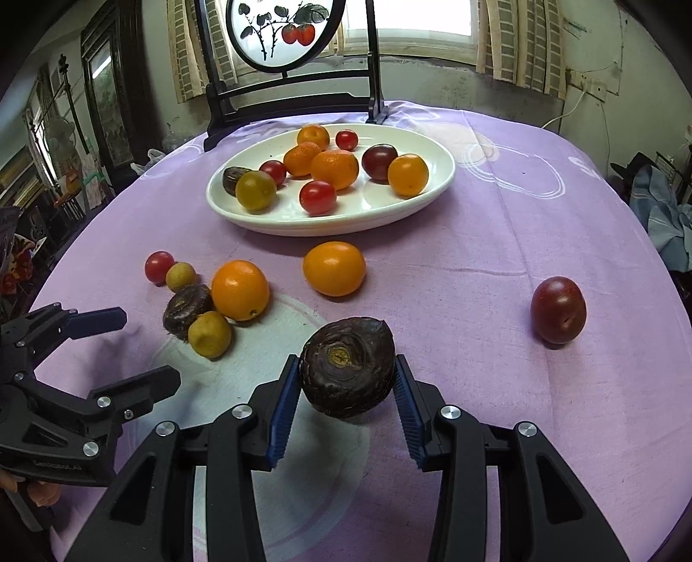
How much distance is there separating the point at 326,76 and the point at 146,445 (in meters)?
0.524

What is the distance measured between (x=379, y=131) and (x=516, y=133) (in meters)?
0.281

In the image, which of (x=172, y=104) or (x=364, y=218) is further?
(x=172, y=104)

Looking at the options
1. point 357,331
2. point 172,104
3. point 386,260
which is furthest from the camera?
point 172,104

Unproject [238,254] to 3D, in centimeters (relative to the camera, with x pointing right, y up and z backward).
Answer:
(-9.0, 3.3, -20.8)

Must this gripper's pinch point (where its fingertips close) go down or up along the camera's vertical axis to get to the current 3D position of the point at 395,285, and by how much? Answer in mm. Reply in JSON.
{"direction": "up", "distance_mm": 42}

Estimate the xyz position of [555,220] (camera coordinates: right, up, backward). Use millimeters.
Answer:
(212, 76, -204)

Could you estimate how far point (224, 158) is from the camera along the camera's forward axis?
358 mm

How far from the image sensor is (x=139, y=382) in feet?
0.306

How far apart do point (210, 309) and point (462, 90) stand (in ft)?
3.614

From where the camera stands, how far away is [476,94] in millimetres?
714

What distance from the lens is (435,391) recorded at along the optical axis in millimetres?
91

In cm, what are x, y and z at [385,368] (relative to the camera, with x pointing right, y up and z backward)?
(1.6, -3.1, -10.7)

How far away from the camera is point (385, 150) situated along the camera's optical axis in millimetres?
228

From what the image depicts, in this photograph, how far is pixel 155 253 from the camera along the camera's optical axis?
19.2 centimetres

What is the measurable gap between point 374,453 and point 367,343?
5.6 centimetres

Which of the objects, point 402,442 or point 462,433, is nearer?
point 462,433

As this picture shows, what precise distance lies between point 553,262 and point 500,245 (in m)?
0.052

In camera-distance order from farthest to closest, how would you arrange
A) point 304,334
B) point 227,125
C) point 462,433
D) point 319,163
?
point 227,125, point 319,163, point 304,334, point 462,433

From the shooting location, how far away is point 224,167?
264 mm

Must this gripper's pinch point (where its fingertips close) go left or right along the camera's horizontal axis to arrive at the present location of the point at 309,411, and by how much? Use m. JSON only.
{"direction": "left", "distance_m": 0.021}

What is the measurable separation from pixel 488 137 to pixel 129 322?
0.520 m

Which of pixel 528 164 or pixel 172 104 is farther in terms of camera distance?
pixel 172 104

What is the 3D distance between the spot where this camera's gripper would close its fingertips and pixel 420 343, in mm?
46

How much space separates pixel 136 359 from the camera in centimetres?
15.1

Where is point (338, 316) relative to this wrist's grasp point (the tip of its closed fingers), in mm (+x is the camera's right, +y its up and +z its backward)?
(-6, 23, -35)

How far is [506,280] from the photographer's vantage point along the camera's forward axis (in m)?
0.170
